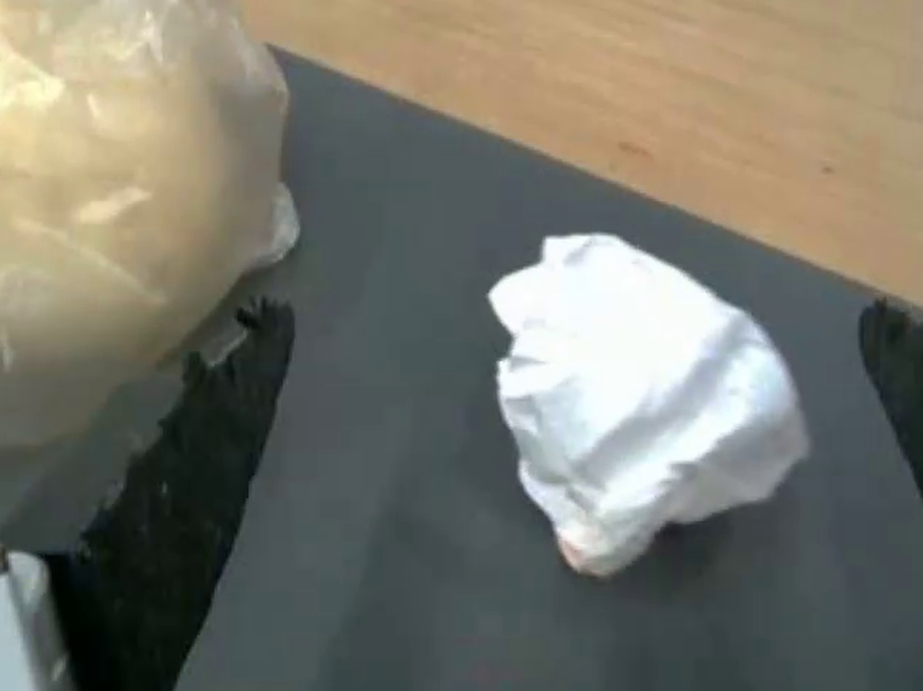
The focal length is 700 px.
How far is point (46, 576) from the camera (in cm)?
7.0
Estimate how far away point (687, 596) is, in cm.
16.6
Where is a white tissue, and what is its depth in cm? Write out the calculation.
Position in the image: (649, 403)
Endpoints: (515, 437), (753, 321)
Size in pixels = √((753 - 515)² + (437 - 321)²) = 265 px
Actual size ≈ 4.8 cm
Distance from the camera = focal length · actual size / size in pixels = 700 · 4.8 / 265 = 12.7 cm
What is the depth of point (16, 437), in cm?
14.9
